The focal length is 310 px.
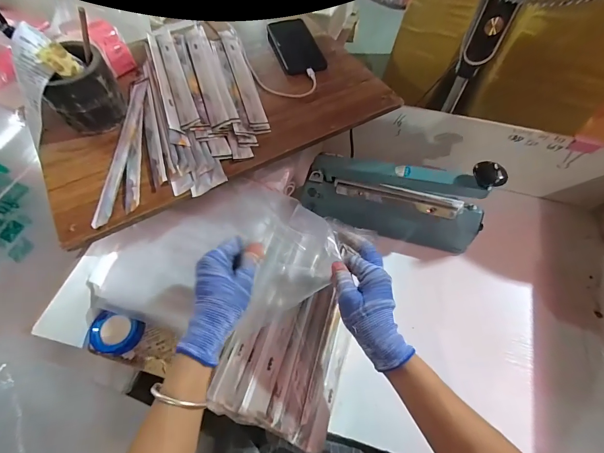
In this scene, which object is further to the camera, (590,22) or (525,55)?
(525,55)

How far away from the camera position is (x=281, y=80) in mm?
552

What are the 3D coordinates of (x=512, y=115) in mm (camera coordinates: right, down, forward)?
(824, -437, 1206)

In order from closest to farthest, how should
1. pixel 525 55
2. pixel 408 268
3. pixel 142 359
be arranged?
pixel 142 359, pixel 408 268, pixel 525 55

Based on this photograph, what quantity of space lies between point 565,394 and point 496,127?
429 mm

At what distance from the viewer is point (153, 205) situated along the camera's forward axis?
0.412 m

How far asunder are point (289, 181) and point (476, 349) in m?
0.401

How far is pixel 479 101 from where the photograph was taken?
126.2cm

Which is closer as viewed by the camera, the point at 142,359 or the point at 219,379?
the point at 219,379

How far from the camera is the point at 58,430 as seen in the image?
1.102 ft

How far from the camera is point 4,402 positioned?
291mm

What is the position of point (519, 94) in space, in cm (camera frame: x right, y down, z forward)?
(81.9, -49.6, 115.6)

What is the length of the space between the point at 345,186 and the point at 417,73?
43.12 inches

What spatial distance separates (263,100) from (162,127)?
172 mm

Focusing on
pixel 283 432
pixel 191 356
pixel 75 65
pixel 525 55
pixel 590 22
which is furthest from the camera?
pixel 525 55

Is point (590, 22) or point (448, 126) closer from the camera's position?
point (448, 126)

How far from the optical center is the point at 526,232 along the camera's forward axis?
579mm

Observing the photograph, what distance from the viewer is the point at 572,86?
1039mm

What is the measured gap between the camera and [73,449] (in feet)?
1.150

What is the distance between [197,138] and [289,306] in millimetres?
279

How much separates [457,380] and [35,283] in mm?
825

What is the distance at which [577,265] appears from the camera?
546 mm

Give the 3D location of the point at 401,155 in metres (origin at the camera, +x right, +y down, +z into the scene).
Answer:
(0.200, -0.143, 0.620)
